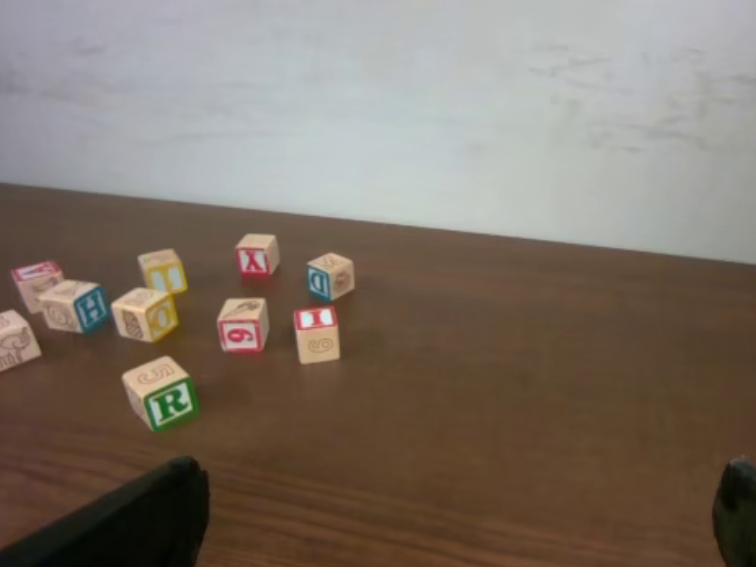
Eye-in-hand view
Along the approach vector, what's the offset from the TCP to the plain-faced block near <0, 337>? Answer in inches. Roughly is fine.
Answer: Still 10 in.
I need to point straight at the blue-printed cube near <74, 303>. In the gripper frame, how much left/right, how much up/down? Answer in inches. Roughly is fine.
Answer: Move 12 in left and 4 in down.
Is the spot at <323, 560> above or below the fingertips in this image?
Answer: The spot at <323, 560> appears below the fingertips in the image.
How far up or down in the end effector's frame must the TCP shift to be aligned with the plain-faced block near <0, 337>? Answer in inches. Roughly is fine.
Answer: Shift 4 in down.
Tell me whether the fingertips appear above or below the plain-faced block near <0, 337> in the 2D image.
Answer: In the 2D image, the fingertips are below the plain-faced block near <0, 337>.
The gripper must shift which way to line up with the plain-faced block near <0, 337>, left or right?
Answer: The plain-faced block near <0, 337>? left.
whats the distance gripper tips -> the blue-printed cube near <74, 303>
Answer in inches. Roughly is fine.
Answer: That's about 17 in.
